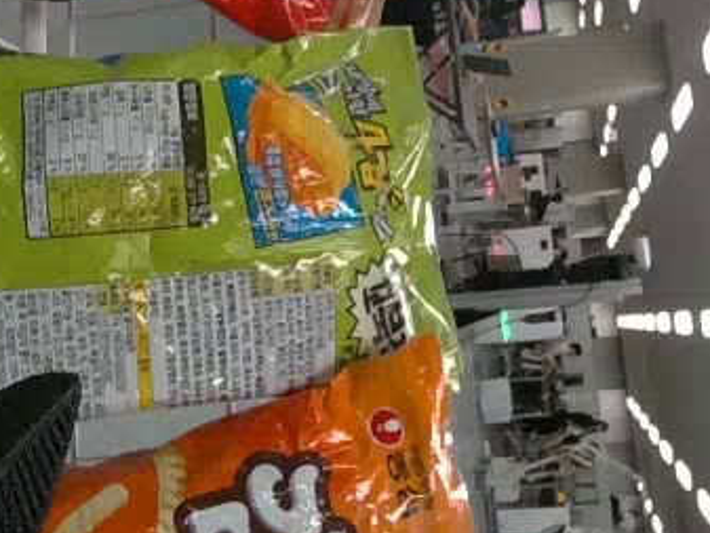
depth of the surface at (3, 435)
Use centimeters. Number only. 13.6
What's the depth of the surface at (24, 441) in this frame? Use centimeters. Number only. 13.4
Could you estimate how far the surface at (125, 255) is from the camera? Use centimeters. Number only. 31.1
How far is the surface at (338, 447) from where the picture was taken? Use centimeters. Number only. 32.4
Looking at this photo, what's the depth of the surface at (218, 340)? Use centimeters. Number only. 32.5
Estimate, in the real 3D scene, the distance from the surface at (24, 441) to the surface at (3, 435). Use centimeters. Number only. 0.4
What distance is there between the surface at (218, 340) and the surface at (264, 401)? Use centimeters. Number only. 3.6
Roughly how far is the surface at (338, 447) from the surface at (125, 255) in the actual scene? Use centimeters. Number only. 10.7
